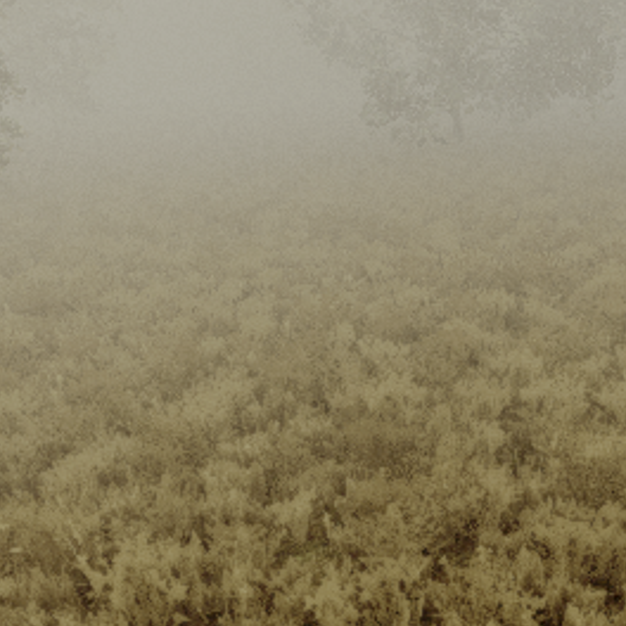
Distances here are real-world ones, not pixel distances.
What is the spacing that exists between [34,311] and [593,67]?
85.1ft

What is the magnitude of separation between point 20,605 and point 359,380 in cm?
379

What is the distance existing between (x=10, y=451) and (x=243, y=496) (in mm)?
2337

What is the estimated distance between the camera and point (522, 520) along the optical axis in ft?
17.6

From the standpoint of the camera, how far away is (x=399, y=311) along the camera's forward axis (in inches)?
422

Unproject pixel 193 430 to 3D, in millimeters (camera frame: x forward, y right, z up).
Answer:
(7602, -1100, -1164)

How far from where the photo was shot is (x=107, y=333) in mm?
11262

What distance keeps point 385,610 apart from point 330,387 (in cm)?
324

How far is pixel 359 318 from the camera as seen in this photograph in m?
11.2

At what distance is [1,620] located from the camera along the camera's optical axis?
5.13m

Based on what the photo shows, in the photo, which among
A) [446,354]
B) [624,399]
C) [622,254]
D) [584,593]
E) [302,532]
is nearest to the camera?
[584,593]

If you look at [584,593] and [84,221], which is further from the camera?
[84,221]

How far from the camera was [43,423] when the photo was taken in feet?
27.2

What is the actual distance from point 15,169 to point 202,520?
25.2 metres

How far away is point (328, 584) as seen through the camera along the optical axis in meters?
4.84

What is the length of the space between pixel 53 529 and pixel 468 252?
821 cm

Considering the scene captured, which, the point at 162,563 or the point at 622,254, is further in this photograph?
the point at 622,254

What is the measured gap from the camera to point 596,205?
1762 centimetres

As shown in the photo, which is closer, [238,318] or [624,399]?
[624,399]

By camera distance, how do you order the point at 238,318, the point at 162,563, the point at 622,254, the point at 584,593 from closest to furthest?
the point at 584,593, the point at 162,563, the point at 238,318, the point at 622,254

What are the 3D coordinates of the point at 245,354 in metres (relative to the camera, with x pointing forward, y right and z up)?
(9.55, -0.75, -0.55)
